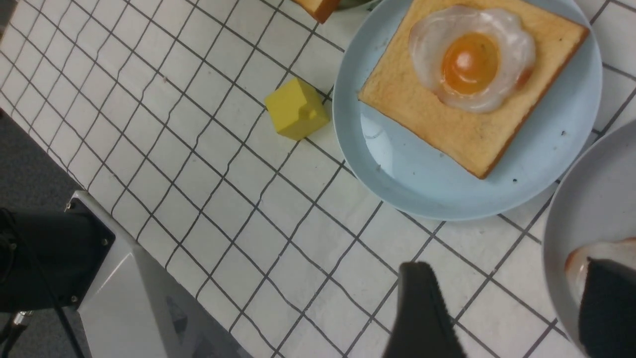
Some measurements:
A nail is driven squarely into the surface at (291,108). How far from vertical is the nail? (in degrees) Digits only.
1
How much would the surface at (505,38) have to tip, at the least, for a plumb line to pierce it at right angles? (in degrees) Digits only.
14
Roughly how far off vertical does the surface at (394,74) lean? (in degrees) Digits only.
81
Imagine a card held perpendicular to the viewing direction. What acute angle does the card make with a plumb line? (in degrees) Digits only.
61
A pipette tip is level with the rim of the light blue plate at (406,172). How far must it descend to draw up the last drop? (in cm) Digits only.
1.7
